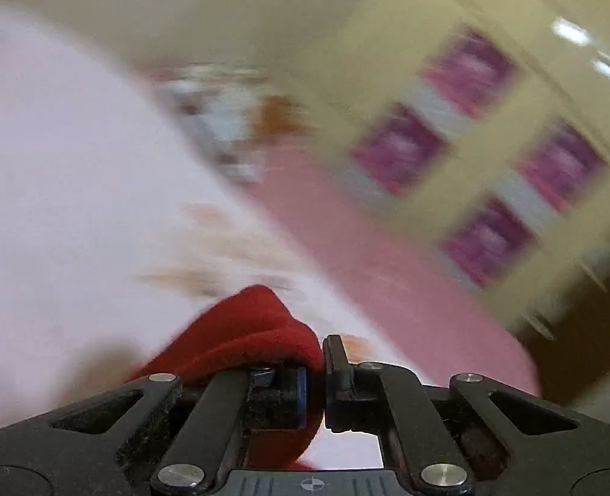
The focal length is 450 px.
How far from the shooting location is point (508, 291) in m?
2.46

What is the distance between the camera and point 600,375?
2714mm

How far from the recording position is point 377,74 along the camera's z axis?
2405 millimetres

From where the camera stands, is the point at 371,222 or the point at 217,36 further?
the point at 371,222

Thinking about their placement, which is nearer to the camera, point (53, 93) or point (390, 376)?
point (390, 376)

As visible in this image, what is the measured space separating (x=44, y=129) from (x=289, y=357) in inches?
9.23

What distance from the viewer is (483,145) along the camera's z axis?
231.4cm

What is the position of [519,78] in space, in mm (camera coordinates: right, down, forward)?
(1194, -938, 2151)

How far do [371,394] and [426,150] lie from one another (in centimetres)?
248.9

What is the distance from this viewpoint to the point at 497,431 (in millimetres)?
71

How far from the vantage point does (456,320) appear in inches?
54.53

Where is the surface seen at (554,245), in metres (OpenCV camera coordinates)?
(1.447, -0.010, 2.308)

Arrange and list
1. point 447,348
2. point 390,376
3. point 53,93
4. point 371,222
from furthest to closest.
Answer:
1. point 371,222
2. point 447,348
3. point 53,93
4. point 390,376

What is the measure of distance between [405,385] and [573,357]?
3.38 meters

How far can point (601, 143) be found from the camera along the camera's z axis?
2.08 meters

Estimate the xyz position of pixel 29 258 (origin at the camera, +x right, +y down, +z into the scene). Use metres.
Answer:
(-0.125, 0.005, 0.176)

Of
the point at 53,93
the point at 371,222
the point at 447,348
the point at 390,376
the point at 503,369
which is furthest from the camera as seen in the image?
the point at 371,222

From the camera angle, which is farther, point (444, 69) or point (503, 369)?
point (444, 69)

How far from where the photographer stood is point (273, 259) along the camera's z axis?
34.1cm

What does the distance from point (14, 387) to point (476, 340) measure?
1.42 meters

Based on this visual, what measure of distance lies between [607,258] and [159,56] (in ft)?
9.16

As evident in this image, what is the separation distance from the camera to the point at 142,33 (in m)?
1.08

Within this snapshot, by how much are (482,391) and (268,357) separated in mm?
51
